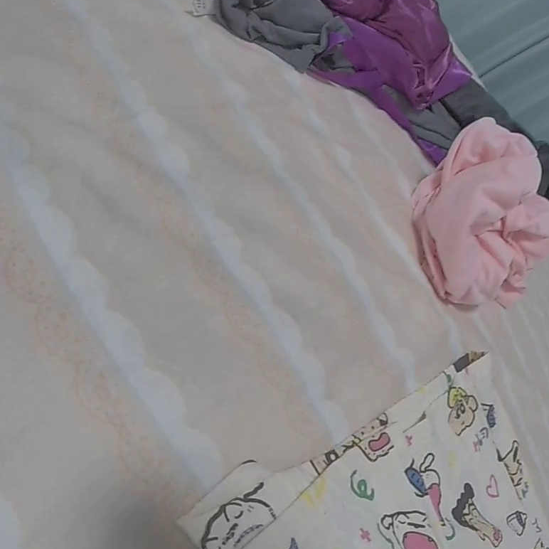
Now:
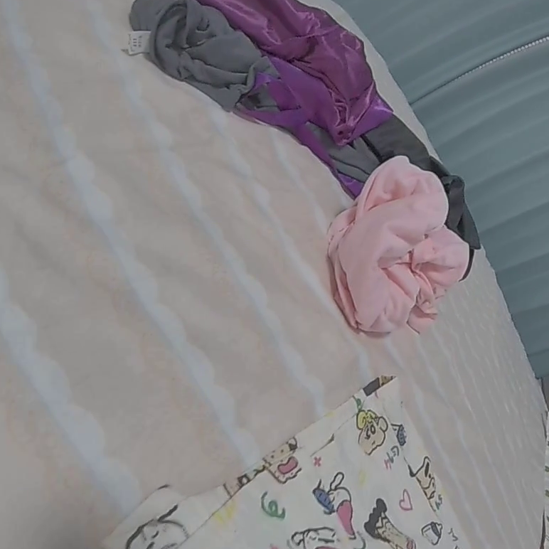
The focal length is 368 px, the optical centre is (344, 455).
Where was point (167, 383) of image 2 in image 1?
[252, 348]
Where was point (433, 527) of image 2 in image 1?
[518, 516]
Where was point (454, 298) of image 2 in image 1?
[537, 274]
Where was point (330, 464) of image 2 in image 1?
[421, 444]
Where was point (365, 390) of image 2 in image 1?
[455, 366]
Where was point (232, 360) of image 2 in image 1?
[321, 327]
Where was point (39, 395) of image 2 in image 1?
[111, 356]
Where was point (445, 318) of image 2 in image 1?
[530, 294]
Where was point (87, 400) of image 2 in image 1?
[164, 363]
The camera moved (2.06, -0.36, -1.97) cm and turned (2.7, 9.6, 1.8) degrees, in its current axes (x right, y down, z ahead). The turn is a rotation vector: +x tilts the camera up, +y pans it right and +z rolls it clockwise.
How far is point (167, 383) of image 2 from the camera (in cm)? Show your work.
In image 1: (252, 348)
Lens distortion: too large to triangulate
Depth by eye: about 18.7 cm
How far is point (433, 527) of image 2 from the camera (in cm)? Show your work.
In image 1: (518, 516)
Lens distortion: too large to triangulate
Depth by eye: about 38.7 cm
